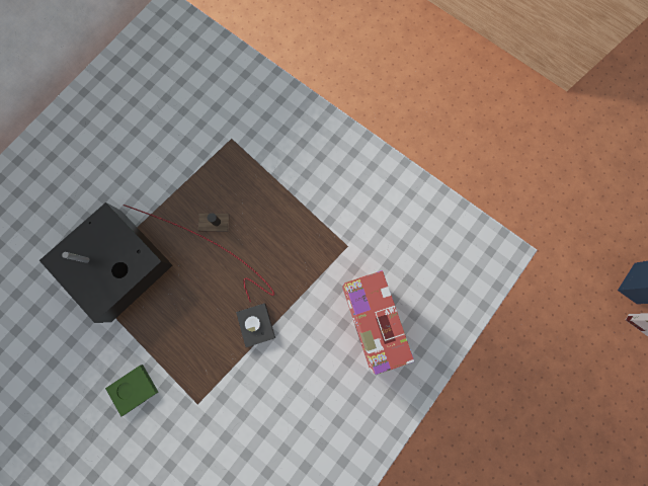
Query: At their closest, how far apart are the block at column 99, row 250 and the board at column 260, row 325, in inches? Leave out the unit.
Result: 6
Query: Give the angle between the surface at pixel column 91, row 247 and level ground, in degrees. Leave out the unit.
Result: 0
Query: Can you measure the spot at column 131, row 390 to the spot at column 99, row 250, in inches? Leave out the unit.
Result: 11
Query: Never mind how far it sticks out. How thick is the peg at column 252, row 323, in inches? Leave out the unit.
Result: 1
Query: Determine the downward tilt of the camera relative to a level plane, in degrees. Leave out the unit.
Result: 79
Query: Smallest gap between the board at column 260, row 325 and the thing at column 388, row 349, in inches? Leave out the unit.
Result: 6
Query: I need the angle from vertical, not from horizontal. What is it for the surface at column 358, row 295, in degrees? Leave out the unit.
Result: 90
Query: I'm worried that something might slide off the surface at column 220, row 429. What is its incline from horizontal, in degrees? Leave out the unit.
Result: 0
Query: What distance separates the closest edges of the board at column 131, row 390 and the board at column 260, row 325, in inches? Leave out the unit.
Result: 7
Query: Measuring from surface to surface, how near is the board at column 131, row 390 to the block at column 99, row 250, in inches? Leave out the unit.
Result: 4
